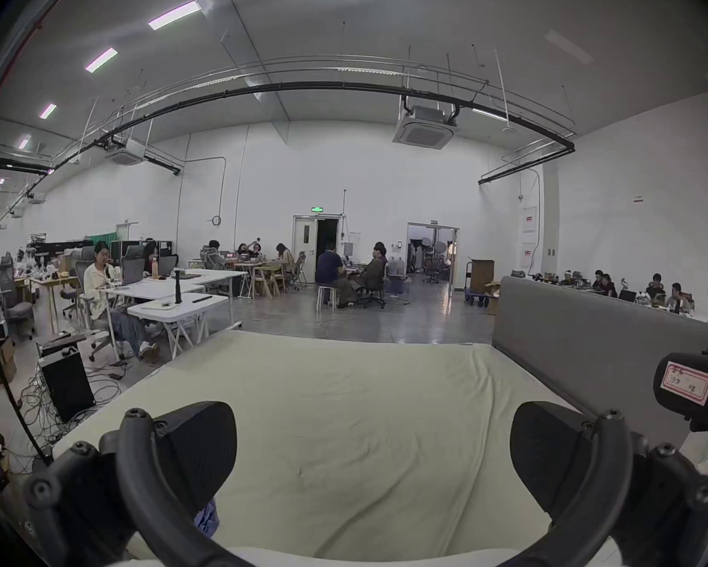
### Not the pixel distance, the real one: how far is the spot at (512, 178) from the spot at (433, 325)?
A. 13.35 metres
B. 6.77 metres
B

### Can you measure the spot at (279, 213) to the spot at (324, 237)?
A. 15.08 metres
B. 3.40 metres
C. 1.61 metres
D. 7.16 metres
C

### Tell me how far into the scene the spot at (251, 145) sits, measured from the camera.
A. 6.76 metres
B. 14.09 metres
A

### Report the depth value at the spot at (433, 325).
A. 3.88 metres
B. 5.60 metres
A

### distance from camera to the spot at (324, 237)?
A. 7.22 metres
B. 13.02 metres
A

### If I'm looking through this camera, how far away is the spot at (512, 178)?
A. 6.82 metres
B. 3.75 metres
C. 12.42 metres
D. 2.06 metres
A

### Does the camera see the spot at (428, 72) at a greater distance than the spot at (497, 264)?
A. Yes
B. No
B

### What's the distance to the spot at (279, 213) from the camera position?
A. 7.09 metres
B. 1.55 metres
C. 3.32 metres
A

